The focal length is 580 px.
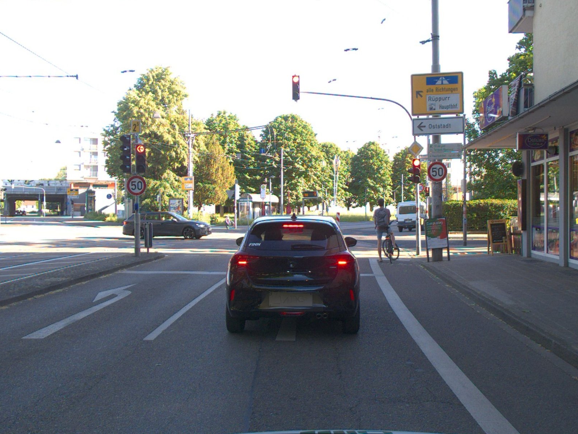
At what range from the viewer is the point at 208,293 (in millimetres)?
10852

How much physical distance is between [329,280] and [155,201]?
54259 mm

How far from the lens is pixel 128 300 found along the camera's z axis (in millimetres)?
9937

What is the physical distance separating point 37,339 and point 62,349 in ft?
2.26

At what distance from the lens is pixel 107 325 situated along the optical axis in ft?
25.9

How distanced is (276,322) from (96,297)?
401 cm

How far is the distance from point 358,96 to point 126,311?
45.4ft

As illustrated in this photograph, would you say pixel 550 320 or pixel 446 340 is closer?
pixel 446 340

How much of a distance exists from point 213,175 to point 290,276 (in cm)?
5674

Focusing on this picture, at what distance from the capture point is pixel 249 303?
698cm

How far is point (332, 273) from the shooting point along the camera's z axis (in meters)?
7.00

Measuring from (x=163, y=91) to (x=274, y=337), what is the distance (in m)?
57.9

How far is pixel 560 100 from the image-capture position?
10.2m

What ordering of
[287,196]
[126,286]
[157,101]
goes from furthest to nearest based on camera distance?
[287,196] → [157,101] → [126,286]

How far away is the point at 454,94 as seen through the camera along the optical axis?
1720cm

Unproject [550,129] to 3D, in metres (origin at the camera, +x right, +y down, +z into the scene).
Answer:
(6.49, -2.06, 14.19)

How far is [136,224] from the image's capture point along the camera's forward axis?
3116 centimetres

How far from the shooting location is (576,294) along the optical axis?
29.9 feet

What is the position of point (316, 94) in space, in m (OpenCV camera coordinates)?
(0.99, -4.19, 20.88)

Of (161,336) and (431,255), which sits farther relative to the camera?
(431,255)

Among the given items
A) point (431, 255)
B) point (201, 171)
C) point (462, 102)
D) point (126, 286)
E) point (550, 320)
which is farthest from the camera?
point (201, 171)

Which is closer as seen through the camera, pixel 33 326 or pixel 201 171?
pixel 33 326

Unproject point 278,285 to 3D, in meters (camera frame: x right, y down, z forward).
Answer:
(-0.12, 0.77, 6.92)
